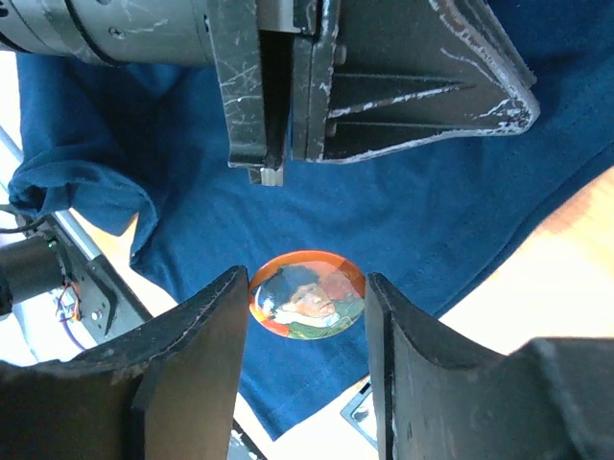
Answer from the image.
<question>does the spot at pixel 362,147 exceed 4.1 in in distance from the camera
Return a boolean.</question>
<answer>True</answer>
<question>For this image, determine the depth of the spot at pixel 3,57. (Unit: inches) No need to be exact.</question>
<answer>That's 17 in.</answer>
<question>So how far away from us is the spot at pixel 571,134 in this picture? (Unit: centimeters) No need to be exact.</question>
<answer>Its depth is about 15 cm.</answer>
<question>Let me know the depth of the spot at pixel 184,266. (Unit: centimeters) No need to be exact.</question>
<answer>Estimated at 33 cm.</answer>
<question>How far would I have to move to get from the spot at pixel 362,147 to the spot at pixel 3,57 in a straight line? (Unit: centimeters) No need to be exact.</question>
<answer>Straight line: 45 cm.</answer>
